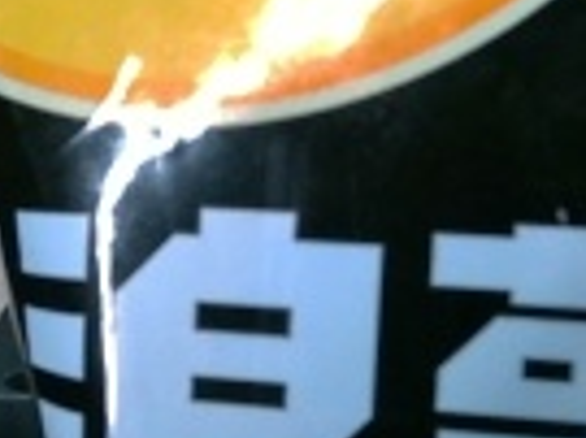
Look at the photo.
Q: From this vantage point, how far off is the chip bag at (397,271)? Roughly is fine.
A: 2 inches
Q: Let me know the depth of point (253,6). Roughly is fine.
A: 2 inches
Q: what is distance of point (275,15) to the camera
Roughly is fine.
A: 2 inches
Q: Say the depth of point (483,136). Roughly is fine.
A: 2 inches
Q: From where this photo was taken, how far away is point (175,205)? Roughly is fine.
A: 2 inches
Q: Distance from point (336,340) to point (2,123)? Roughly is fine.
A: 1 inch
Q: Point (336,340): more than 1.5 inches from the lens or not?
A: yep
